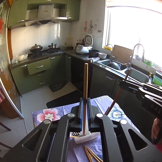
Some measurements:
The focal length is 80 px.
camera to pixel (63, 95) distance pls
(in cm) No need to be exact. 163 cm
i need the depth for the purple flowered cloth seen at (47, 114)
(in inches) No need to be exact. 18 in
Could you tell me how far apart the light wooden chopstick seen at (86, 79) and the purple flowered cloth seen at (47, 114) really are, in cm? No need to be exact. 45 cm
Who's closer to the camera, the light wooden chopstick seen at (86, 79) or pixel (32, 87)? The light wooden chopstick seen at (86, 79)
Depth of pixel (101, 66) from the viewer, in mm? 952 mm
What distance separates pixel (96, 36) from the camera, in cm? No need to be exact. 149 cm
